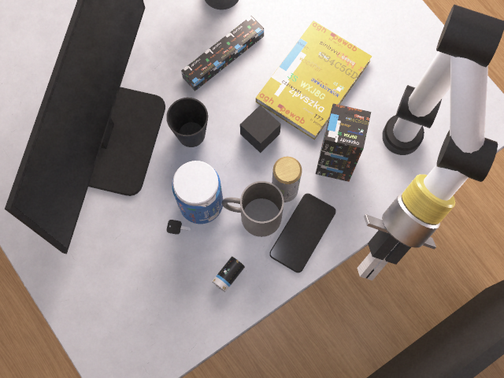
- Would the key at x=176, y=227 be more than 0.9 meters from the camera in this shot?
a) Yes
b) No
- a) Yes
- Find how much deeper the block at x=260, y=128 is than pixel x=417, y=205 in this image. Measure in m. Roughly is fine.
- 0.4 meters
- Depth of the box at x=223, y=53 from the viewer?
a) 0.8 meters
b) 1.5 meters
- b) 1.5 meters
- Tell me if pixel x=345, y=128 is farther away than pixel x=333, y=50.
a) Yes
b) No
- b) No
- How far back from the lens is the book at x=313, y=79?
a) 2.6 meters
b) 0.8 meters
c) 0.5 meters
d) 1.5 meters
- d) 1.5 meters
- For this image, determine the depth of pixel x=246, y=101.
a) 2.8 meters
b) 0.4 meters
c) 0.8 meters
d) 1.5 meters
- d) 1.5 meters
